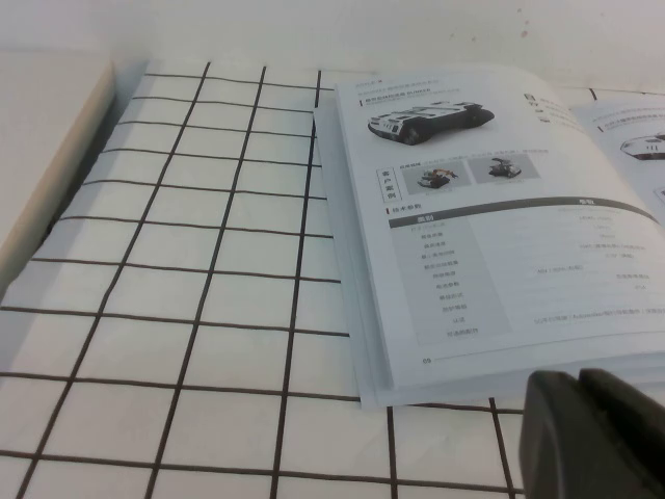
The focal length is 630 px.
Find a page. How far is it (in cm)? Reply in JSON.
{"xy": [504, 254], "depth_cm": 35.3}
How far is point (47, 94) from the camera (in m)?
0.49
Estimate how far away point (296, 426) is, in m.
0.29
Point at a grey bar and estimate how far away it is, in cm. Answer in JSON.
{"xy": [536, 202], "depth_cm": 38.5}
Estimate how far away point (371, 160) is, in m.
0.44
